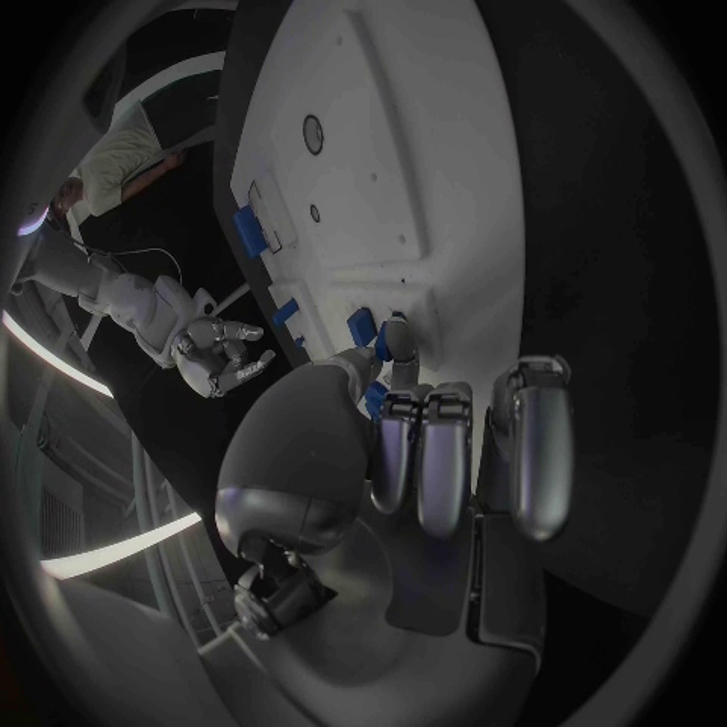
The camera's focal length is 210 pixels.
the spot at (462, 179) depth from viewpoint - 7.0 centimeters
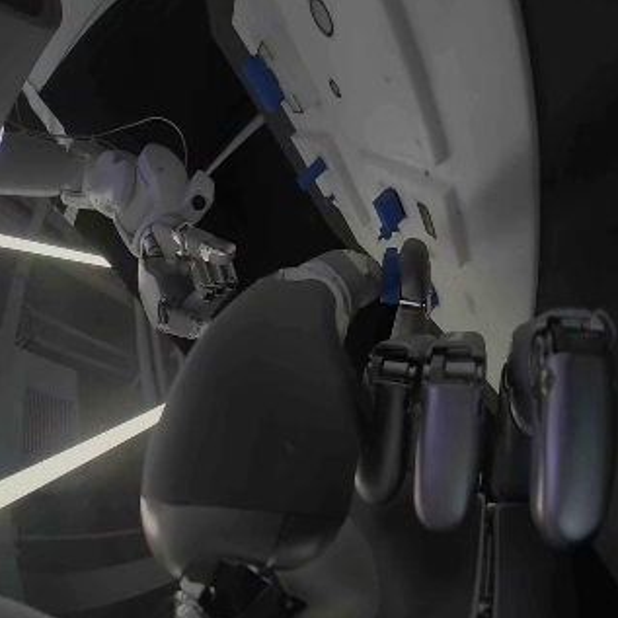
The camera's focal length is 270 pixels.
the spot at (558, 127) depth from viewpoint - 5.5 centimeters
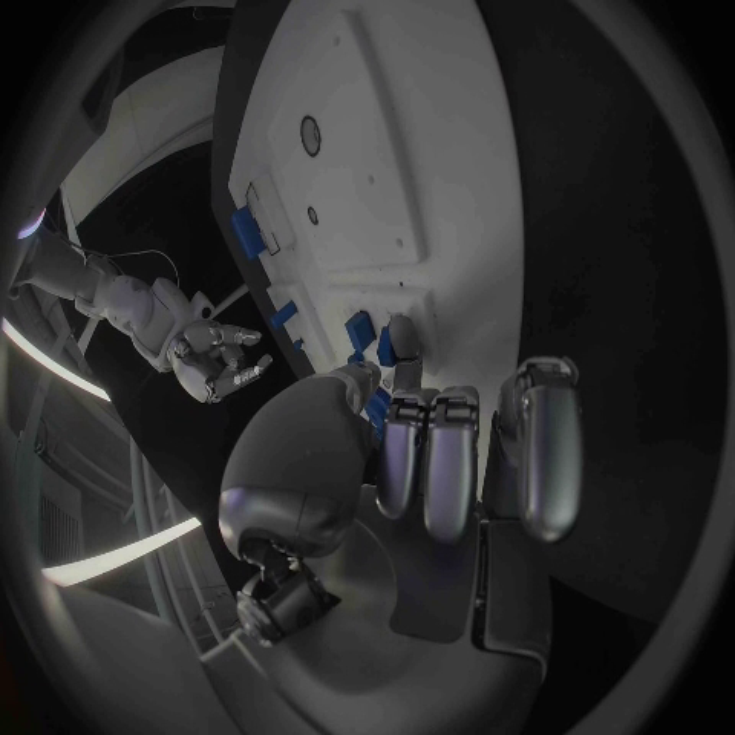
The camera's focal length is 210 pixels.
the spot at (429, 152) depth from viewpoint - 7.1 centimeters
